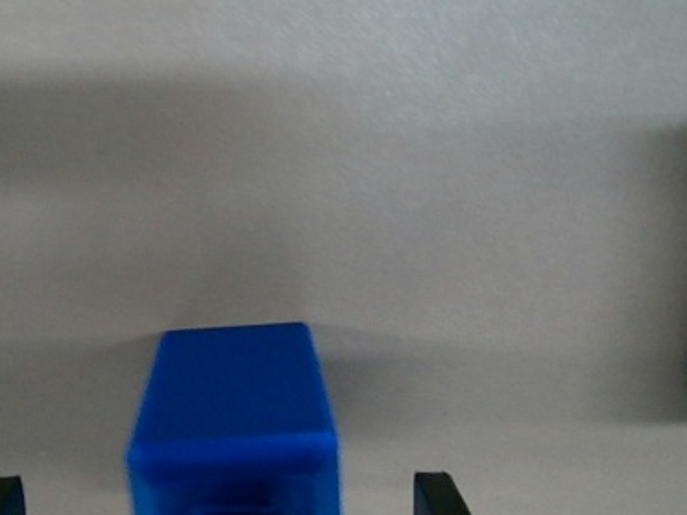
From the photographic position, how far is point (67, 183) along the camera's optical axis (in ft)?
0.65

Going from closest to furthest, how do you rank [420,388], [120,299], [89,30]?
[89,30]
[120,299]
[420,388]

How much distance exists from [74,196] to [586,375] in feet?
0.55

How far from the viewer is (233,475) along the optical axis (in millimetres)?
152

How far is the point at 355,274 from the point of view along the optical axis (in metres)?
0.22

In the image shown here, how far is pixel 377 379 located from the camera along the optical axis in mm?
228

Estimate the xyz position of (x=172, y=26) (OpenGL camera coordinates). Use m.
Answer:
(-0.048, 0.064, -0.192)

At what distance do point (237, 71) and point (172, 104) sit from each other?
0.02 metres

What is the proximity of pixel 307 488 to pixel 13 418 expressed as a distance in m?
0.11

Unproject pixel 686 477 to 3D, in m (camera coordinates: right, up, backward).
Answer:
(0.114, -0.073, -0.252)

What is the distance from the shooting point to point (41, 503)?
223 millimetres

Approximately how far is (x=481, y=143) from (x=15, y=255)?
0.14 meters

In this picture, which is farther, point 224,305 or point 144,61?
point 224,305

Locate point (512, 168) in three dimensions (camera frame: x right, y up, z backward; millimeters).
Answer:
(50, 26, -216)

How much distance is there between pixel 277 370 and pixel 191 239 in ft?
0.16

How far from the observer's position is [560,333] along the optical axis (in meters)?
0.23

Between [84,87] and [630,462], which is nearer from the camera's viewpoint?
[84,87]

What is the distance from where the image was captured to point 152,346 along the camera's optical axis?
0.705 feet

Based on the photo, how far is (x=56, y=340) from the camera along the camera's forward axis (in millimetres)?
210

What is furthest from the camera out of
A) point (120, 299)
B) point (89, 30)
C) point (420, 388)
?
point (420, 388)

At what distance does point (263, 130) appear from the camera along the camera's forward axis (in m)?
0.20

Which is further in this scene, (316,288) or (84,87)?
(316,288)
